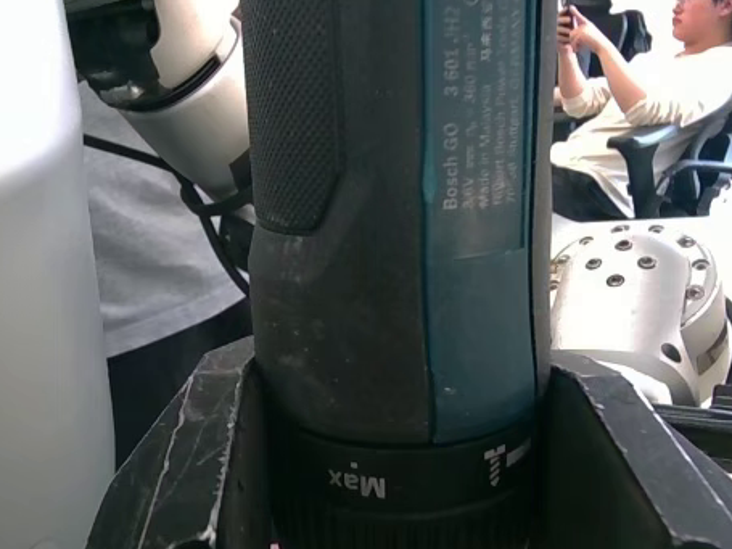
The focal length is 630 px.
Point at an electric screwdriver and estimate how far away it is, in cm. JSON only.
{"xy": [399, 23], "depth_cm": 6.0}
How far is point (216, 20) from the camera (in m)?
0.227
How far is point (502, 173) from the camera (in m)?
0.066
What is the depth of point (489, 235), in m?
0.067
